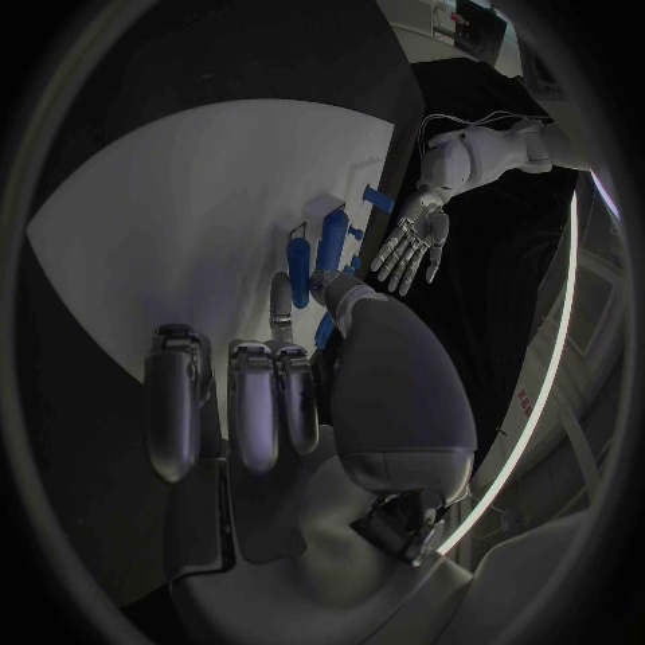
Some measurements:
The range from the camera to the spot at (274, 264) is 14.4 cm.
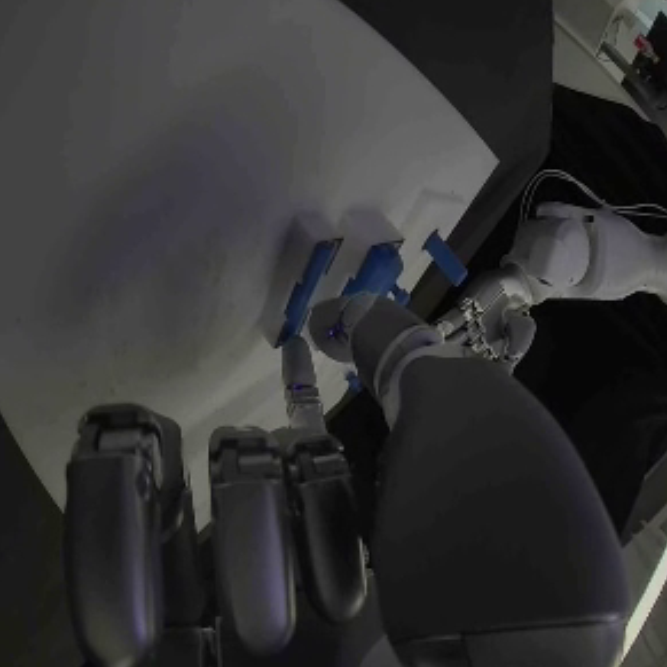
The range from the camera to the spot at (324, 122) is 11.6 cm.
